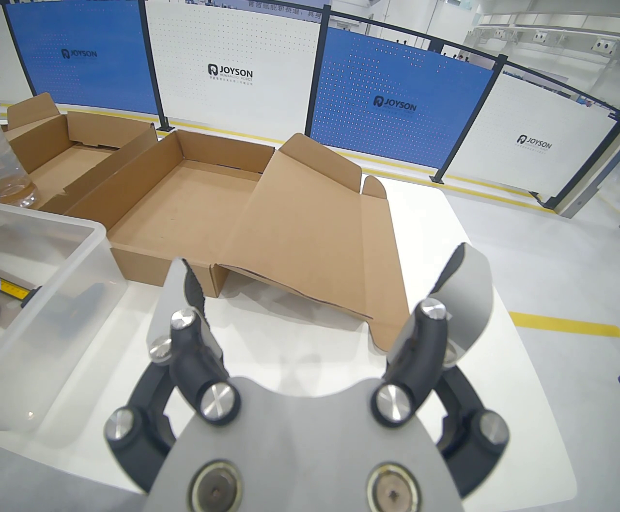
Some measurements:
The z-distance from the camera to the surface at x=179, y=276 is 9.8 cm.
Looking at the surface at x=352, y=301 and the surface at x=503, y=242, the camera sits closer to the surface at x=352, y=301.
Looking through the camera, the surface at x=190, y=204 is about 41.3 cm away.
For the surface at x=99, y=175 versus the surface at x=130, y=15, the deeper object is the surface at x=130, y=15.
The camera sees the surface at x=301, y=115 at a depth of 224.4 cm.
